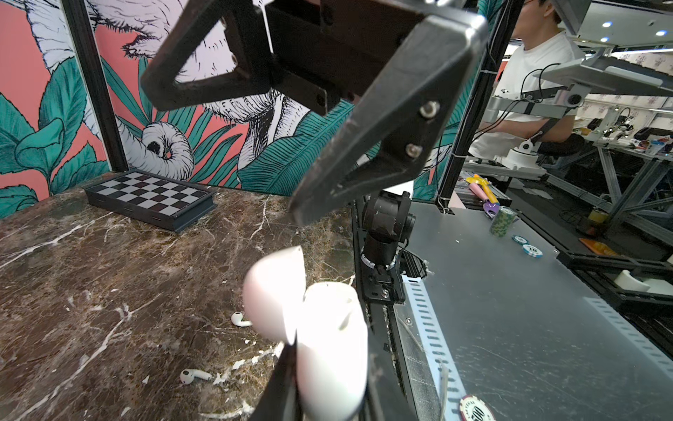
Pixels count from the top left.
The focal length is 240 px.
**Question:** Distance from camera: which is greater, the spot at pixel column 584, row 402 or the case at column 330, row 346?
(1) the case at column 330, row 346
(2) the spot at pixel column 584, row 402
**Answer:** 2

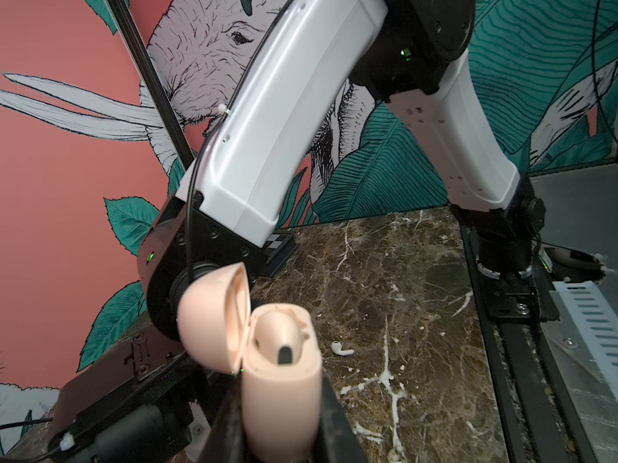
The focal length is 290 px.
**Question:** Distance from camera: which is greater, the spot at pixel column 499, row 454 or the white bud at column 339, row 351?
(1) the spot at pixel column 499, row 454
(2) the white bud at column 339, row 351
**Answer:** 2

